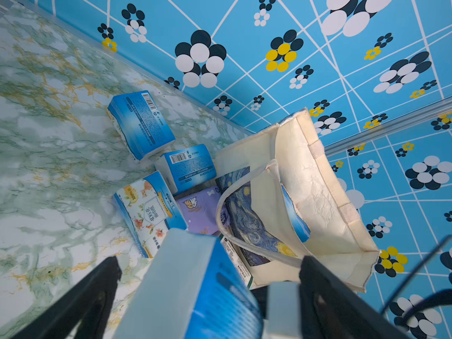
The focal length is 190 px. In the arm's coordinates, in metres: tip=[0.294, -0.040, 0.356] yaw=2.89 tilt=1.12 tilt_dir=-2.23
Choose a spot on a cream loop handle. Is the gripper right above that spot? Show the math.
Cream loop handle: at (251, 174)
Where the gripper would land: (82, 271)
Gap right in the picture ≈ 0.215 m
Gap up in the picture ≈ 0.154 m
Picture right, in the arm's axes = (cos(yaw), sin(yaw)) = (cos(2.89), sin(2.89)) = (-0.969, 0.249)
Picture up, in the arm's axes = (-sin(yaw), cos(yaw)) = (-0.249, -0.969)
Move = gap right × picture right + gap up × picture up = 0.215 × (-0.969, 0.249) + 0.154 × (-0.249, -0.969) = (-0.247, -0.096) m
Target = tip + move = (0.294, -0.040) + (-0.247, -0.096) = (0.047, -0.136) m
Length of the move = √((-0.247)² + (-0.096)²) = 0.265 m
Lined up (within 0.02 m)? 0.265 ≥ 0.02, so no
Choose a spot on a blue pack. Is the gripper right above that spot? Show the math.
Blue pack: at (141, 126)
Where the gripper would land: (82, 271)
Gap right in the picture ≈ 0.031 m
Gap up in the picture ≈ 0.260 m
Picture right, in the arm's axes = (cos(yaw), sin(yaw)) = (cos(2.89), sin(2.89)) = (-0.969, 0.249)
Picture up, in the arm's axes = (-sin(yaw), cos(yaw)) = (-0.249, -0.969)
Move = gap right × picture right + gap up × picture up = 0.031 × (-0.969, 0.249) + 0.260 × (-0.249, -0.969) = (-0.095, -0.244) m
Target = tip + move = (0.294, -0.040) + (-0.095, -0.244) = (0.199, -0.284) m
Length of the move = √((-0.095)² + (-0.244)²) = 0.262 m
Lined up (within 0.02 m)? 0.262 ≥ 0.02, so no
